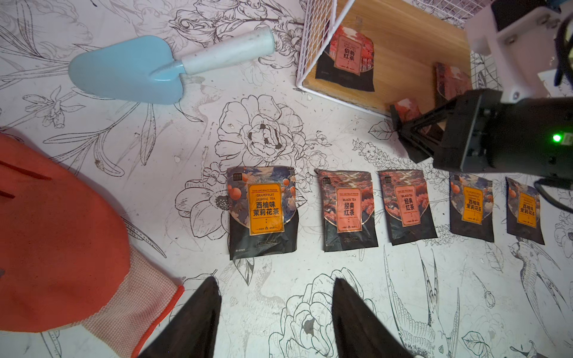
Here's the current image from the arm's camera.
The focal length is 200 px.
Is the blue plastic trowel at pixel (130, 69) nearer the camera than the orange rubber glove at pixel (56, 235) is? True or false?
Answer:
False.
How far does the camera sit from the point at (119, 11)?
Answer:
21.5 centimetres.
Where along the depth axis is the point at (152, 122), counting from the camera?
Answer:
I'd say 20.7 centimetres.
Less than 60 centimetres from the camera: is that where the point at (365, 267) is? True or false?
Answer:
True.
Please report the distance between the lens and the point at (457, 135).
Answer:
Its depth is about 16.6 centimetres.
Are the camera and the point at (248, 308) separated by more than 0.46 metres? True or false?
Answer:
False.
